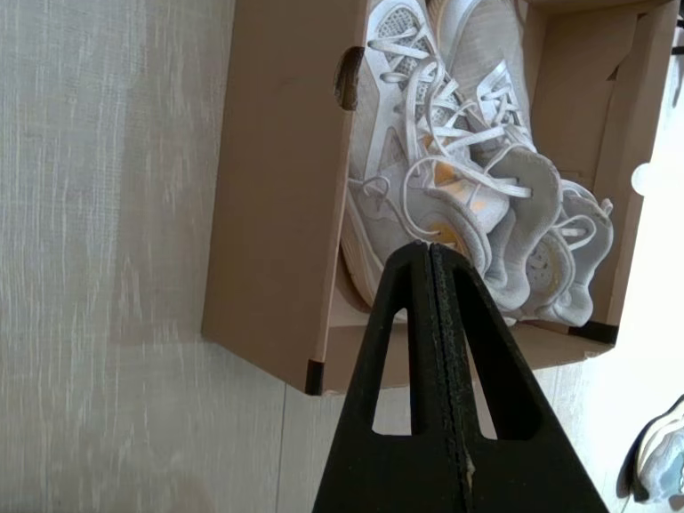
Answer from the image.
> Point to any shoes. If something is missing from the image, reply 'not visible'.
[467, 138]
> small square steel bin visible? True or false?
false
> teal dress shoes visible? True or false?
false
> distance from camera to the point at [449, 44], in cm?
34.6 cm
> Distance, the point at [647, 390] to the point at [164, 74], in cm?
76.2 cm
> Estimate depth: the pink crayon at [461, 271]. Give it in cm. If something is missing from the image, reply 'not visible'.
not visible
